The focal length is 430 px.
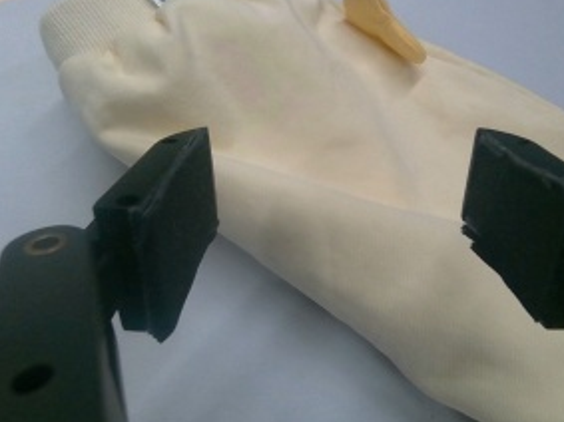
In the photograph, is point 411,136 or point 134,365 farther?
point 411,136

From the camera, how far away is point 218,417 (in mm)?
146

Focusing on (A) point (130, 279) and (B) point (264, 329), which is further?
(B) point (264, 329)

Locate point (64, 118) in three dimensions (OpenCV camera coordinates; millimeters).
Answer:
(-97, -42, 198)

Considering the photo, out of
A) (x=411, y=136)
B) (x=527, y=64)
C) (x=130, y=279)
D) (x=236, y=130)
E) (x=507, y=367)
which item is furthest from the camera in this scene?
(x=527, y=64)

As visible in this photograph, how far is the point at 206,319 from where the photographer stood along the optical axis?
0.530 feet

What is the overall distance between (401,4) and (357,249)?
0.641 feet

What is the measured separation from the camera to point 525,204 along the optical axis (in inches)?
3.39

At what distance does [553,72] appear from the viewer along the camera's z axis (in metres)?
0.257

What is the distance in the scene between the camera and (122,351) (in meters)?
0.152

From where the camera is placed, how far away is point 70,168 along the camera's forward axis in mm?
186

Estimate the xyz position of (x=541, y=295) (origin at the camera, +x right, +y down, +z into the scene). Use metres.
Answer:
(0.051, 0.017, 0.082)

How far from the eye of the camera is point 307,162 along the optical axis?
181 millimetres

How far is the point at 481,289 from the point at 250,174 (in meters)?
0.094

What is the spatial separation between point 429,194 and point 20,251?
15.6 centimetres

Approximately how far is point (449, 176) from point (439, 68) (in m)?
0.072

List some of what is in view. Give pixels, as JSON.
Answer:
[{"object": "garment", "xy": [357, 162]}]

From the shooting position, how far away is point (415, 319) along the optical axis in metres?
0.149
